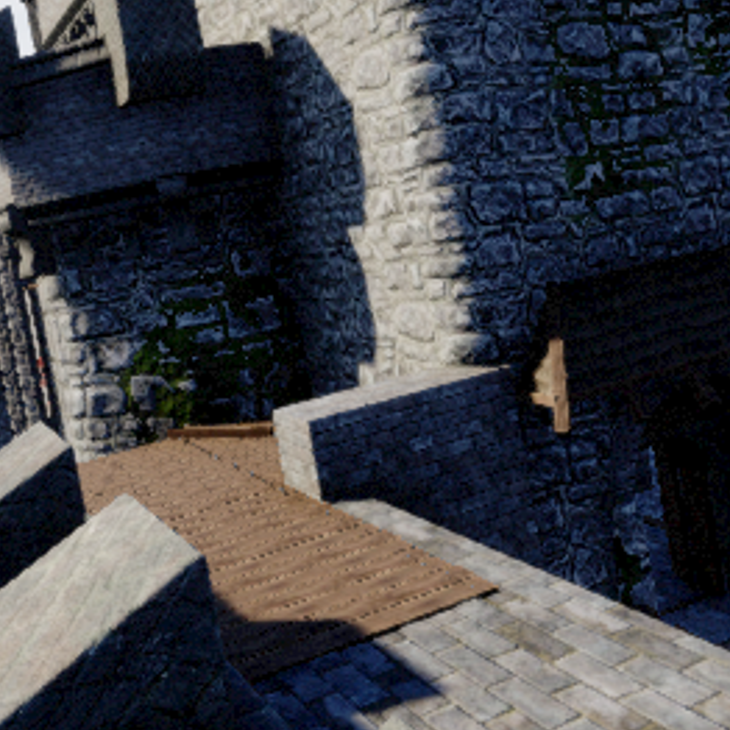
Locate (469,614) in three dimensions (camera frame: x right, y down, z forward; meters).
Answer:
(0.77, 2.01, 8.01)

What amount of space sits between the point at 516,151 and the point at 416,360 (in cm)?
325

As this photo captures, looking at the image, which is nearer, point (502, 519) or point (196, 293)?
point (502, 519)

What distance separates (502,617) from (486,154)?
639 cm

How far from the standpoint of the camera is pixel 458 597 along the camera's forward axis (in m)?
8.24

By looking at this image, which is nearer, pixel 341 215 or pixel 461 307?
pixel 461 307

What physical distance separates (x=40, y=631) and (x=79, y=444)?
42.1 ft

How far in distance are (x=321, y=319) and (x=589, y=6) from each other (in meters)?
6.35

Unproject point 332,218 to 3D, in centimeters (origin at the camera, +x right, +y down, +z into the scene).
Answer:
(-58, -241, 1441)

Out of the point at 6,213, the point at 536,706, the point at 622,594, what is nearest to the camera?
the point at 536,706

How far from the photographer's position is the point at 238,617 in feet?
27.2

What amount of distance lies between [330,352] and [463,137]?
4977 mm

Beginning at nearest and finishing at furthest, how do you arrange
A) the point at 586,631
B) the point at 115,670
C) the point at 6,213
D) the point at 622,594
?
1. the point at 115,670
2. the point at 586,631
3. the point at 622,594
4. the point at 6,213

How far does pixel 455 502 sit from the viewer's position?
12090mm

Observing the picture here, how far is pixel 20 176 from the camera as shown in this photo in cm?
1494

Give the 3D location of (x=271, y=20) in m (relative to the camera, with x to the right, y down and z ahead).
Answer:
(-1.59, -5.85, 14.53)

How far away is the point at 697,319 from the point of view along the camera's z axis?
1341 cm

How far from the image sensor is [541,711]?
21.5 ft

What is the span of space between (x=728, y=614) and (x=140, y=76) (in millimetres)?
12266

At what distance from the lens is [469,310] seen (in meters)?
12.3

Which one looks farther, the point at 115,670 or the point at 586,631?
the point at 586,631

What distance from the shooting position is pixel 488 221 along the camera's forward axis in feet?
40.0

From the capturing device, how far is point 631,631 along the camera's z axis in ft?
24.8
